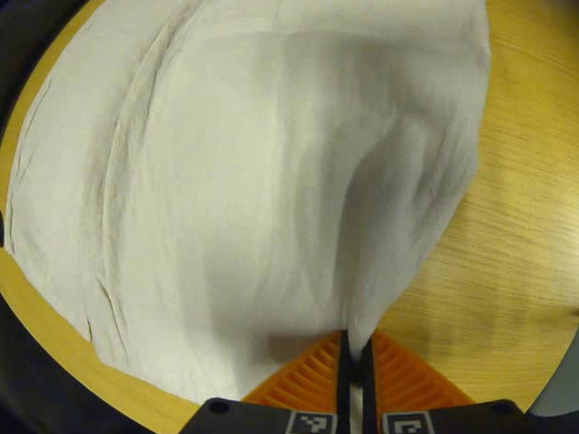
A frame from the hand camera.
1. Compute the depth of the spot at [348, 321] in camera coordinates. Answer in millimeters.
about 135 mm
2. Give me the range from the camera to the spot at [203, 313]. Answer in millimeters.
about 159 mm
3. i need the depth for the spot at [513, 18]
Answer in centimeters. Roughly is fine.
about 10 cm
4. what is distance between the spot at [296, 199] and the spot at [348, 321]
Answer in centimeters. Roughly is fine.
about 7 cm
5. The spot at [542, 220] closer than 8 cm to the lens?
no
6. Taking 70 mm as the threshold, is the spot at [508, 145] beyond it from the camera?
yes
